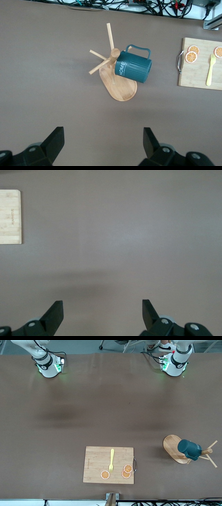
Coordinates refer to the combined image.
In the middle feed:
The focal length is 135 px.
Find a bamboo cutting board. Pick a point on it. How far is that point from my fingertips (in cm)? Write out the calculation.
Where the fingertips would meet: at (103, 302), depth ≈ 16.4 cm
Bamboo cutting board: at (10, 216), depth ≈ 58.5 cm
Forward = object depth - fingertip depth = 58.5 - 16.4 = 42.1 cm
Right of the fingertips ≈ -43.4 cm
Down from the fingertips ≈ -22.2 cm
Total distance = √(forward² + right² + down²) = √(42.1² + (-43.4)² + (-22.2)²) = 64.4 cm
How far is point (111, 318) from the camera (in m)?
0.618
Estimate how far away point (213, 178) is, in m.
0.605
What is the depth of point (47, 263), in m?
0.608
